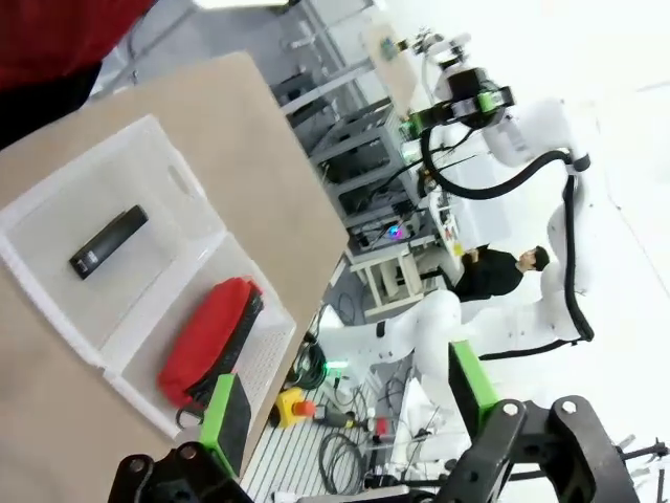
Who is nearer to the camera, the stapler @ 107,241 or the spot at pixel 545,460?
the spot at pixel 545,460
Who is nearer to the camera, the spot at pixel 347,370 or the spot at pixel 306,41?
the spot at pixel 347,370
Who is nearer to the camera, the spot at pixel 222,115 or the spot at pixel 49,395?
the spot at pixel 49,395
